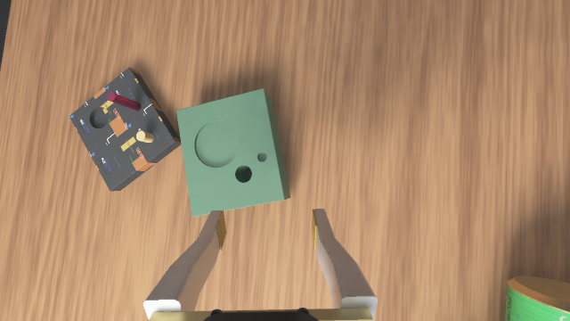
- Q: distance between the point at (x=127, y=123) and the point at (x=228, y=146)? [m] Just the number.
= 0.123
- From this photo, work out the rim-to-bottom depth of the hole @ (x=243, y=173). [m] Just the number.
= 0.023
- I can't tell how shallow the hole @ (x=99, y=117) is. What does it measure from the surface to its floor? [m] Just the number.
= 0.005
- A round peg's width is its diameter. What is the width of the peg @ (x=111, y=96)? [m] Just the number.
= 0.008
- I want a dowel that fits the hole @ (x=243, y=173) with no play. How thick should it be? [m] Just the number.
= 0.015
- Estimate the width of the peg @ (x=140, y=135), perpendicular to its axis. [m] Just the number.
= 0.010
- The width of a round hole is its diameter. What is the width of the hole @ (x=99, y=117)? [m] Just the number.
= 0.024
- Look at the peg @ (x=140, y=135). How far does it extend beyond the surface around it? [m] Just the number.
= 0.013
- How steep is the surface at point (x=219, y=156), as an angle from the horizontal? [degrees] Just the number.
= 0
